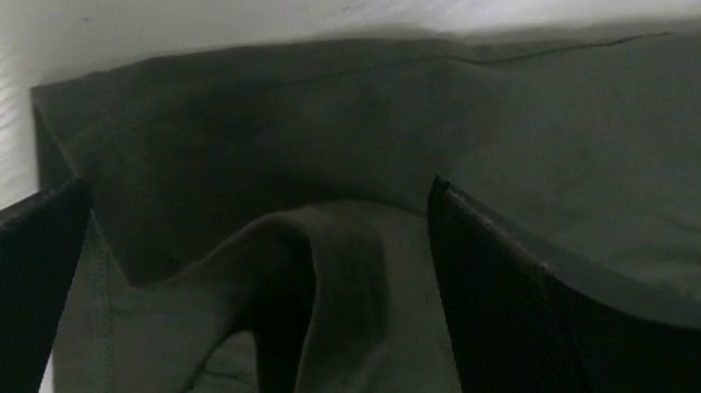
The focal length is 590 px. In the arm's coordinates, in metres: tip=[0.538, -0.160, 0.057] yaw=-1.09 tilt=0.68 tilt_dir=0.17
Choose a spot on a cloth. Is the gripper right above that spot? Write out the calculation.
Cloth: pixel (252, 324)
Going straight down, the gripper lands at: (232, 153)
Gap right in the picture ≈ 0.006 m
Gap up in the picture ≈ -0.060 m
Picture right, in the arm's axes = (cos(yaw), sin(yaw)) = (cos(-1.09), sin(-1.09)) = (0.462, -0.887)
Picture up, in the arm's axes = (-sin(yaw), cos(yaw)) = (0.887, 0.462)
Move = gap right · picture right + gap up · picture up = 0.006 · (0.462, -0.887) + (-0.060) · (0.887, 0.462) = (-0.050, -0.033) m
Goal = tip + move = (0.538, -0.160) + (-0.050, -0.033) = (0.488, -0.193) m
Distance to move = √((-0.050)² + (-0.033)²) = 0.060 m
Lined up (within 0.02 m)? 0.060 ≥ 0.02, so no
